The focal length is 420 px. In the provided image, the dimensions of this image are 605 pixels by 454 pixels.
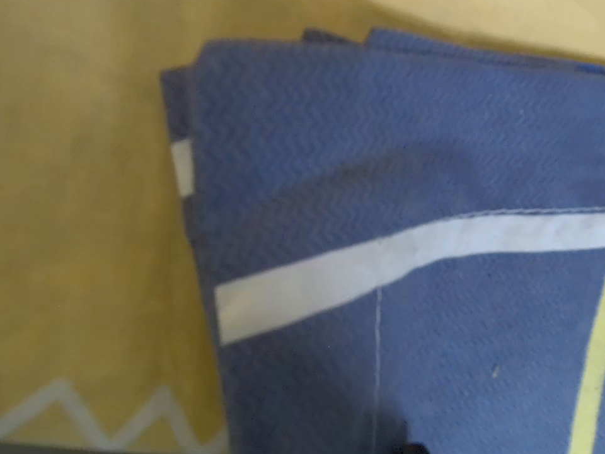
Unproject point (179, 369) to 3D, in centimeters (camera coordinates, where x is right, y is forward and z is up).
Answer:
(-2.4, 8.8, -2.7)

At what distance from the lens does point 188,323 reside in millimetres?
86

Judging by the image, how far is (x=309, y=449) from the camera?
0.075 meters

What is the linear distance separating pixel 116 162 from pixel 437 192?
0.059m

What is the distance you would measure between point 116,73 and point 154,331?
0.146 ft

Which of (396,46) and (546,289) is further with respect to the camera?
(546,289)

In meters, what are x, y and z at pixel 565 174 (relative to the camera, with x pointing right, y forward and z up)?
(0.061, 0.092, 0.011)

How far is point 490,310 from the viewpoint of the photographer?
94mm

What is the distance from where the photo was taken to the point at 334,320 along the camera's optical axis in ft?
0.245

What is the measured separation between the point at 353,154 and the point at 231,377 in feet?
0.135

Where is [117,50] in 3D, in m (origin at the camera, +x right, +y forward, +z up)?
(-0.031, 0.074, 0.028)

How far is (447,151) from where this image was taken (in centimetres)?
8.2

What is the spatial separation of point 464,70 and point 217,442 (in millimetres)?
90

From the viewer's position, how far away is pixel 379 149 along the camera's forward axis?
7.6cm

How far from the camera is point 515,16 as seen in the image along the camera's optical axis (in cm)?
9.2

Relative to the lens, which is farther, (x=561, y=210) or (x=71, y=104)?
(x=561, y=210)

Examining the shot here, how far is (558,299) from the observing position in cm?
10.0

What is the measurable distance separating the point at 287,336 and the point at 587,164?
0.258ft

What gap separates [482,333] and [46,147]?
0.306 feet

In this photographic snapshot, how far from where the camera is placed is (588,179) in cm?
9.5
